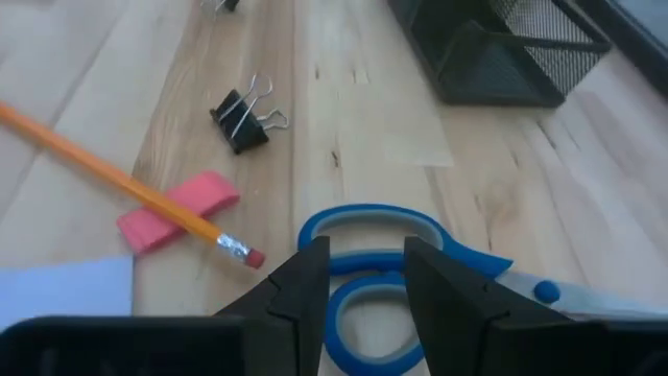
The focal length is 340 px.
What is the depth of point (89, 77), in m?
0.195
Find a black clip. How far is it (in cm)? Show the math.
Location: (242, 126)
Edges: (235, 90), (268, 140)
Size in the image = sqrt((268 - 235)^2 + (140 - 90)^2) = 60 px
Physical size ≈ 3.4 cm
Distance from the camera = focal length * physical size / size in the image = 340 * 3.4 / 60 = 19.3 cm
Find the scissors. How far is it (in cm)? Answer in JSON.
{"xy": [569, 298], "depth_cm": 15.8}
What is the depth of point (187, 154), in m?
0.175
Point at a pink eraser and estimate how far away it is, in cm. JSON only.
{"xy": [207, 193], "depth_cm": 15.8}
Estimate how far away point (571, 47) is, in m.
0.212
